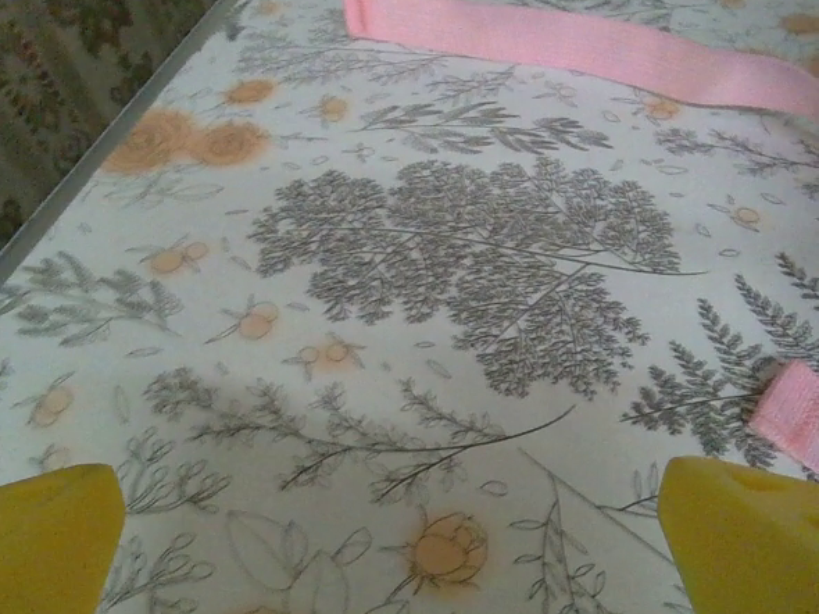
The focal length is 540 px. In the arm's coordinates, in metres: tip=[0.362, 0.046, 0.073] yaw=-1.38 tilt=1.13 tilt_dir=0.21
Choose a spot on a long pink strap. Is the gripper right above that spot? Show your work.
Long pink strap: pixel (662, 64)
Going straight down, the gripper lands at: (399, 560)
Offset right in the image ≈ 0.120 m
Offset up in the image ≈ 0.188 m
Image right, in the arm's axes = (cos(yaw), sin(yaw)) = (cos(-1.38), sin(-1.38)) = (0.190, -0.982)
Image up, in the arm's axes = (-sin(yaw), cos(yaw)) = (0.982, 0.190)
Move = offset right × image right + offset up × image up = 0.120 × (0.190, -0.982) + 0.188 × (0.982, 0.190) = (0.207, -0.082) m
New position = tip + move = (0.362, 0.046) + (0.207, -0.082) = (0.569, -0.036) m
Length of the move = √(0.207² + (-0.082)²) = 0.223 m
Lined up (within 0.02 m)? 0.223 ≥ 0.02, so no
